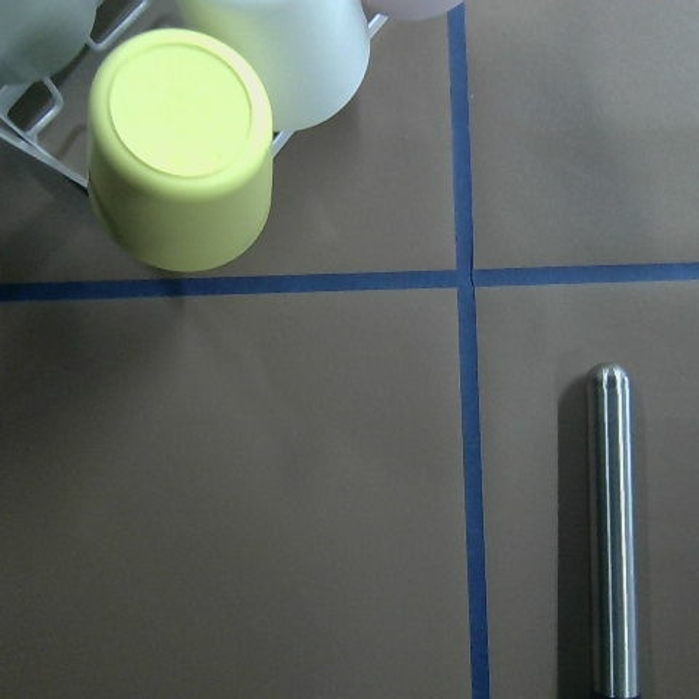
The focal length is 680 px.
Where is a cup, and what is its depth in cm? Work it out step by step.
Position in the image: (178, 112)
Opposite edges: (91, 150), (270, 150)
Apparent size = 270 - 91 = 179 px
True size ~ 5.6 cm
Depth = focal length * true size / apparent size = 680 * 5.6 / 179 = 21.3 cm
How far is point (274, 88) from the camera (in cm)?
26.6
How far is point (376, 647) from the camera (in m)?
0.365
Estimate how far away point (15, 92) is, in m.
0.364
